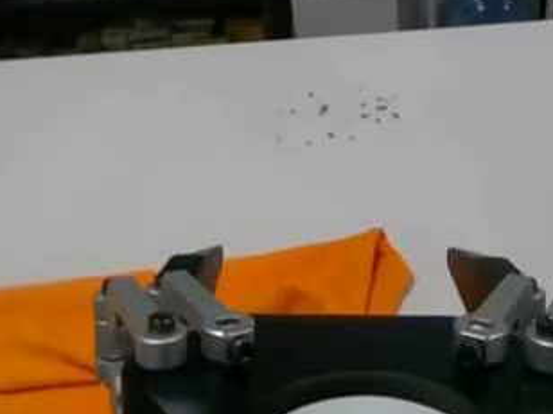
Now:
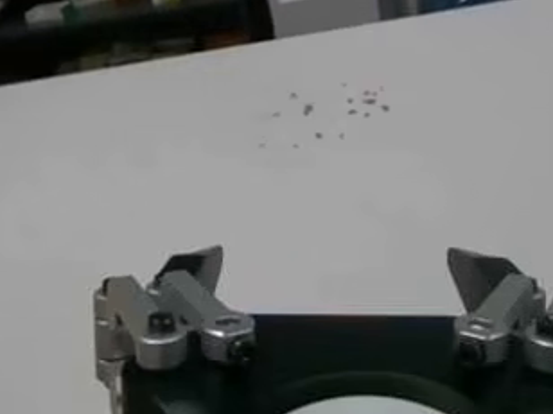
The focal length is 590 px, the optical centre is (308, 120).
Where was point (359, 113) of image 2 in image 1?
[371, 118]
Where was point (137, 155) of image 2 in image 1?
[162, 137]
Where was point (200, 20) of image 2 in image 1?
[221, 4]
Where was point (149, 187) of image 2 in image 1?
[173, 169]
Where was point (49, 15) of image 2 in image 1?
out of view
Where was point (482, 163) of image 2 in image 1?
[479, 177]
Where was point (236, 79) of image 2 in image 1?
[258, 74]
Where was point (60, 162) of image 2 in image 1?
[90, 137]
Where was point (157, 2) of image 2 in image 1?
out of view
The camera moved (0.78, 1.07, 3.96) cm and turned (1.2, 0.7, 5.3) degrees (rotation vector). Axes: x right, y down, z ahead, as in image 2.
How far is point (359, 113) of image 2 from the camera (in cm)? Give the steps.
Match in image 1: (371, 118)
Lens distortion: small
Without the rotation = (371, 118) rotated by (-1.2, -0.7, -5.3) degrees = (364, 125)
Parallax in y = 125 - 113 = 12 px
Pixels from centre = 125 - 120 = 5 px
Depth = (focal length × move down - pixels from centre × move ahead) / parallax = (590 × 1.07 - 5 × 3.96) / 12 = (631.3 - 19.8) / 12 = 611.5 / 12 = 51.0 cm
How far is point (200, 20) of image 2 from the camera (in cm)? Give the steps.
Match in image 1: (221, 4)
Lens distortion: small
Without the rotation = (221, 4) rotated by (-1.2, -0.7, -5.3) degrees = (204, 25)
Parallax in y = 25 - 20 = 5 px, too small to triangulate
Depth by eye ≈ 199.3 cm
